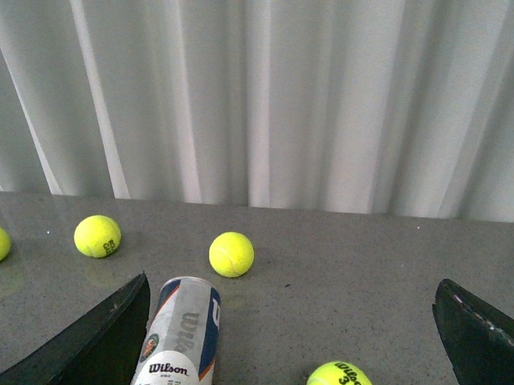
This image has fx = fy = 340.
In the photo, the can is found to the left of the gripper.
Measured in the wrist cam image, the can's vertical distance from the end effector's aim line is 21.2 cm down.
Projected onto the approach axis, the distance from the fingertips to the can comes to 11.4 cm.
